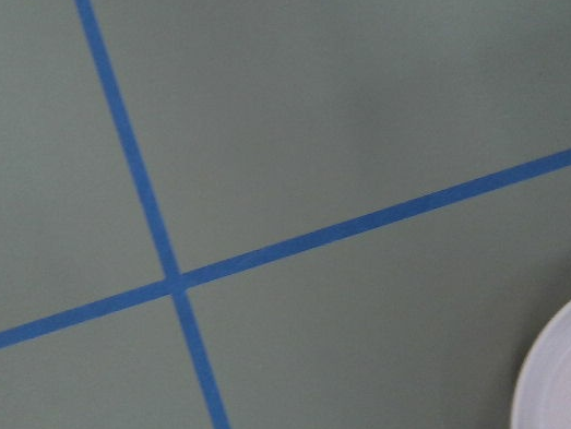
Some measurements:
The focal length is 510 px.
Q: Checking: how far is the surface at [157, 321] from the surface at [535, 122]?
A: about 26.2 cm
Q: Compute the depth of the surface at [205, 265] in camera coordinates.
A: about 30.8 cm
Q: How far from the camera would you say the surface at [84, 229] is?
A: about 31.0 cm
